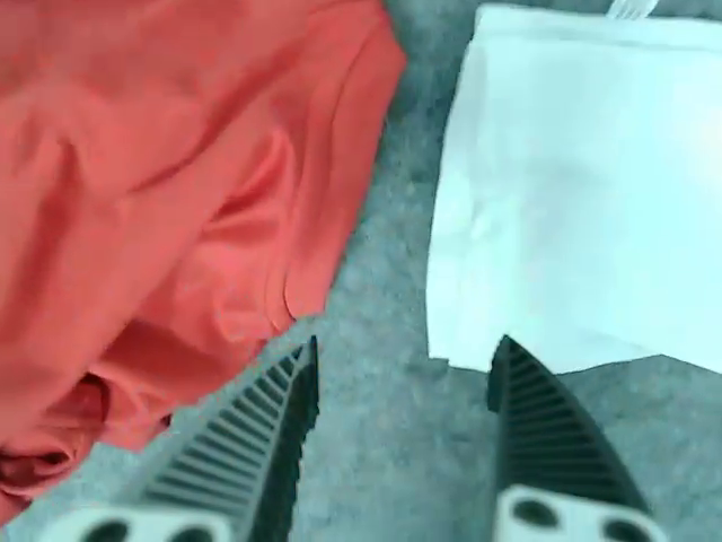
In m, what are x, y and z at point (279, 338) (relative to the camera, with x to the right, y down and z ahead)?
(-0.029, 0.029, 0.209)

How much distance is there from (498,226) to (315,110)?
80 millimetres

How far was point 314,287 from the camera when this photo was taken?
16.7 centimetres

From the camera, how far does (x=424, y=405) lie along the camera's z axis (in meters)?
0.219

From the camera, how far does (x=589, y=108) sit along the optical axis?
175 millimetres

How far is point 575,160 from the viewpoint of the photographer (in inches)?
7.15

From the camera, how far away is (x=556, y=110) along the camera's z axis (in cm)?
17.5

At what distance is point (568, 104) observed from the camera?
17.5 cm

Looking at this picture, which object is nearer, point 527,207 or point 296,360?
point 296,360

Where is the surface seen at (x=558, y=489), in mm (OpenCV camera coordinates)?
(32, 34, 79)

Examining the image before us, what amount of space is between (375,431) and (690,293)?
5.48 inches

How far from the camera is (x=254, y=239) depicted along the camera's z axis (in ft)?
0.520

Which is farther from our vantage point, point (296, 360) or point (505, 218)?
point (505, 218)

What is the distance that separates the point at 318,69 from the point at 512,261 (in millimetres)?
100

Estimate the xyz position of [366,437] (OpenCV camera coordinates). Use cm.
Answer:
(0.7, 7.6, 22.8)

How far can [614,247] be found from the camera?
0.634 feet

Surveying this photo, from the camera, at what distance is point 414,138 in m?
0.179

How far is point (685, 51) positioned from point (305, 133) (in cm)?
12.7

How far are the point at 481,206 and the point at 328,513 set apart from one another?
0.158 metres

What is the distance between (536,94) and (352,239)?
0.081 metres

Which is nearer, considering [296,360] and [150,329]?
[296,360]
